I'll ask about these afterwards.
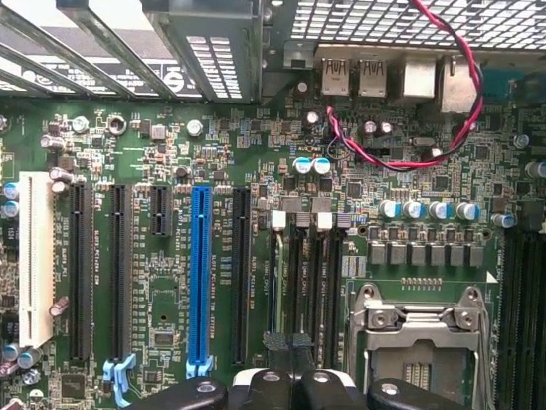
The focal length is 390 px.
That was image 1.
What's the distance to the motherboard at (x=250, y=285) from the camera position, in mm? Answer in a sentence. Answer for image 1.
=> I'd estimate 205 mm.
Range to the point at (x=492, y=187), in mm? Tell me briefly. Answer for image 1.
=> Estimated at 208 mm.
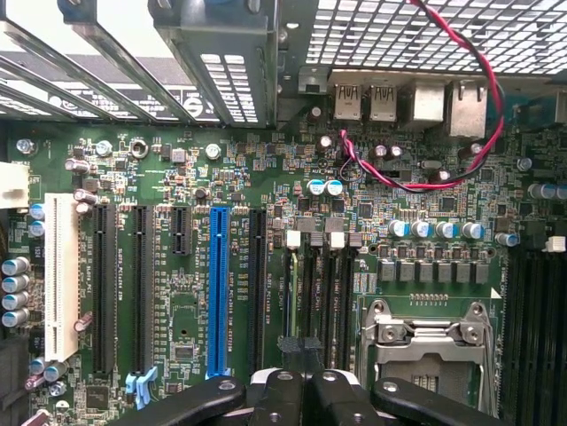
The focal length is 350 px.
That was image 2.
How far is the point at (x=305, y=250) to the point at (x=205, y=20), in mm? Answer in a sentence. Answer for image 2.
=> The distance is about 130 mm.
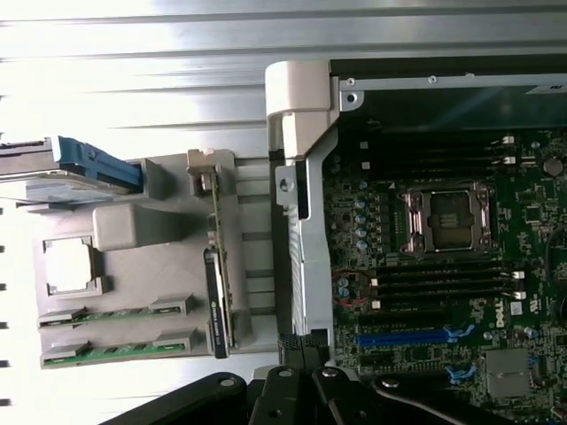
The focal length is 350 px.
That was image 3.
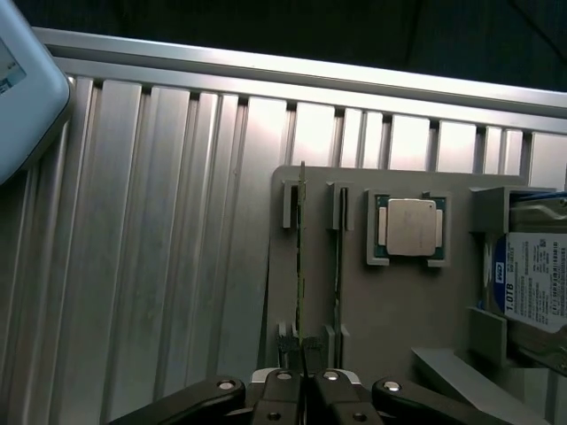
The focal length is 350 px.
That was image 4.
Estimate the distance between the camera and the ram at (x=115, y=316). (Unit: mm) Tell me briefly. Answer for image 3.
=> Looks like 345 mm.
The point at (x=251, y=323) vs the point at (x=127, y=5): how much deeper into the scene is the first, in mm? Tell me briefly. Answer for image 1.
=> Around 114 mm, I think.
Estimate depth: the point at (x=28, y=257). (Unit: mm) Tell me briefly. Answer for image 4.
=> About 276 mm.
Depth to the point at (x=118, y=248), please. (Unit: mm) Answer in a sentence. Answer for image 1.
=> The point at (x=118, y=248) sits about 198 mm away.
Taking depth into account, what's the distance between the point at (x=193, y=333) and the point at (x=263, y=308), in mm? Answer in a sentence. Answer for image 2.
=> It comes to 42 mm.
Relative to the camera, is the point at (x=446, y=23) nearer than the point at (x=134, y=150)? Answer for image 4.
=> No.
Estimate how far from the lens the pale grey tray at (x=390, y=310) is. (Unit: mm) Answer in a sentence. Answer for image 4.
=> It's 274 mm away.
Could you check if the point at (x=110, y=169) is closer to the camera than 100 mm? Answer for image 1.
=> No.
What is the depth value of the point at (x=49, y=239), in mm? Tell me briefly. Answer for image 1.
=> About 197 mm from the camera.
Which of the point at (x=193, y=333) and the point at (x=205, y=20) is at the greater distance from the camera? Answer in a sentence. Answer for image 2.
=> The point at (x=193, y=333) is further.
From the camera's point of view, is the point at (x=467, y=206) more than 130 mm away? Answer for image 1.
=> Yes.
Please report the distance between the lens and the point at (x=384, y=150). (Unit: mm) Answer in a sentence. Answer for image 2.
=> The point at (x=384, y=150) sits about 178 mm away.
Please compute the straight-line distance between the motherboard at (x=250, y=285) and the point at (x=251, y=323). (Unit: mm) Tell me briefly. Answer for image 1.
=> 21 mm or so.
